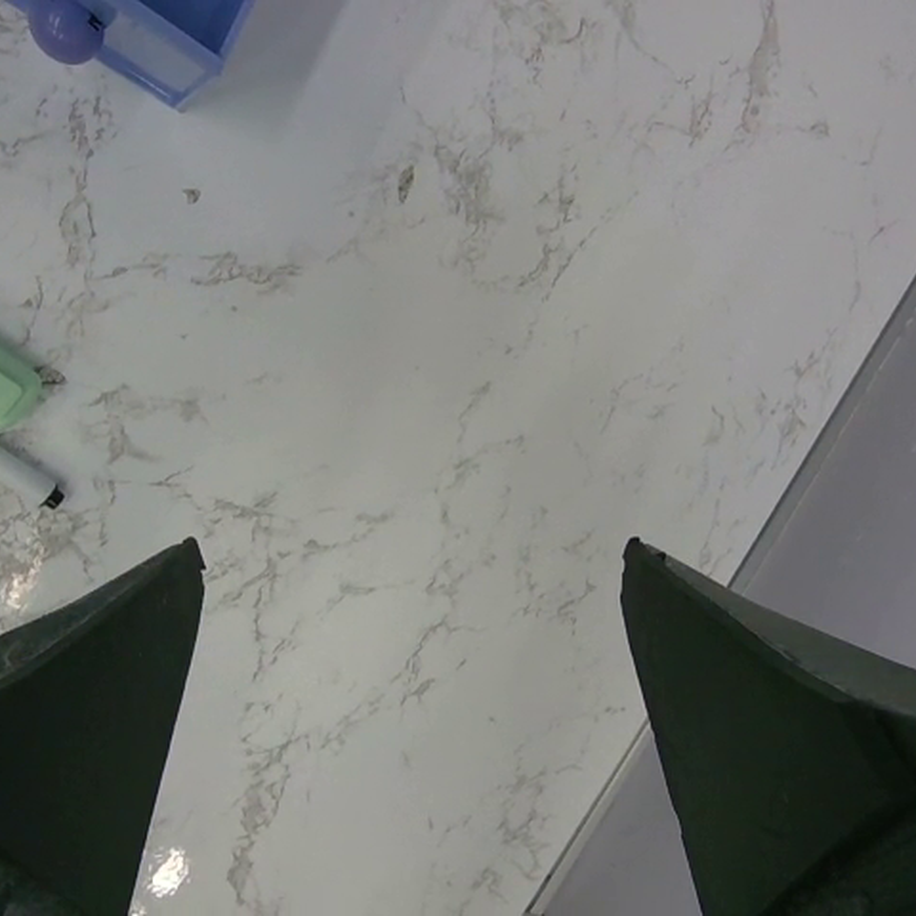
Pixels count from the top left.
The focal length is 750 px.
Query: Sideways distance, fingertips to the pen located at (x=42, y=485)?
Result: My estimate is 13.0 cm to the left.
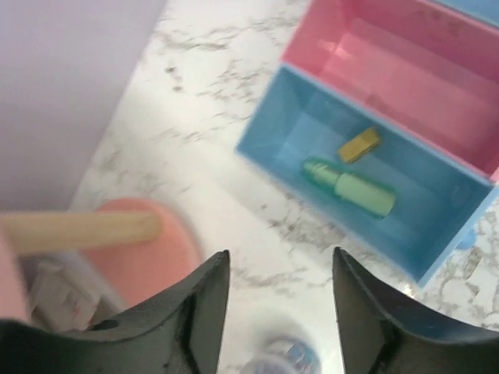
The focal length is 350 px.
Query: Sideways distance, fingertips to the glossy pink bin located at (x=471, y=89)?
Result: My estimate is 14.6 cm to the right.
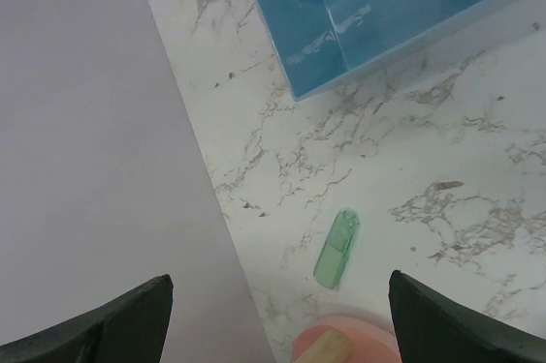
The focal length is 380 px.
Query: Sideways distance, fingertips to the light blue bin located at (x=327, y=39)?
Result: My estimate is 3.3 cm to the right.
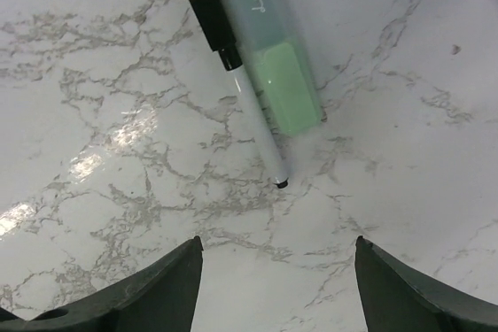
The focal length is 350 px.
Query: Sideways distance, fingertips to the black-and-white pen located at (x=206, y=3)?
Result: My estimate is 2.9 cm to the left.
